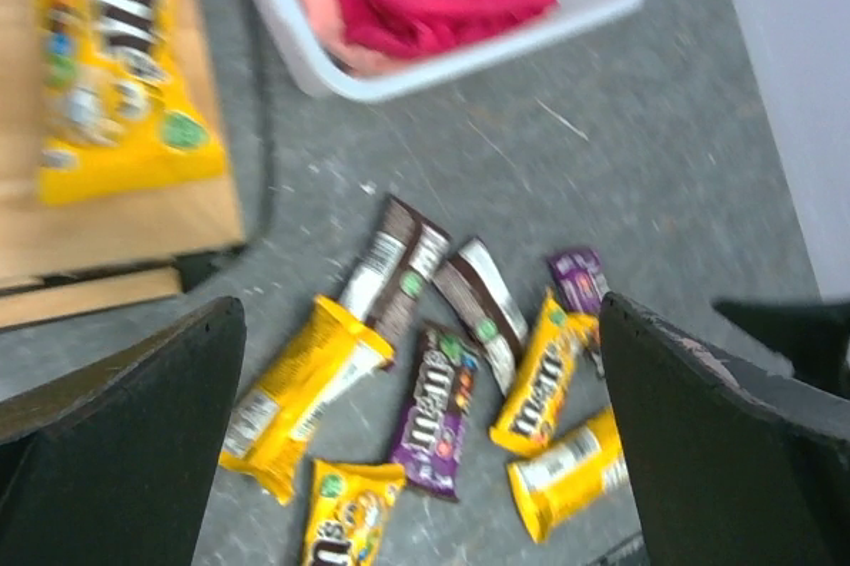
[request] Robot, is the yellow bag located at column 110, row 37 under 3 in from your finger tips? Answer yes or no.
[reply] No.
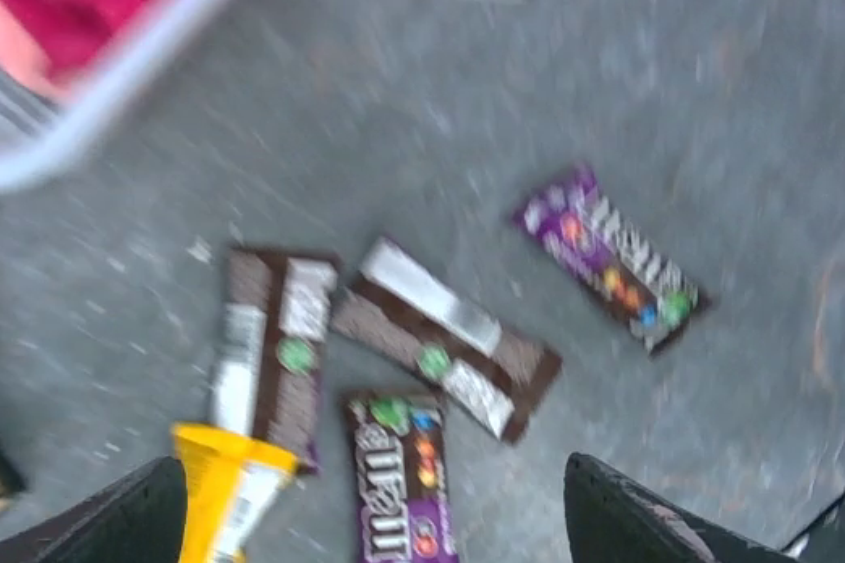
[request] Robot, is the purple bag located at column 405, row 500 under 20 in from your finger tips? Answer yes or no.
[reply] Yes.
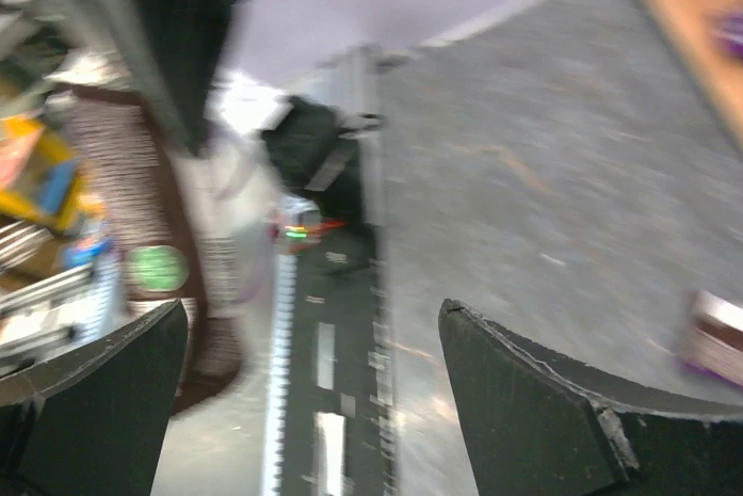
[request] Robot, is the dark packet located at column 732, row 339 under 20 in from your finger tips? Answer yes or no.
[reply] Yes.
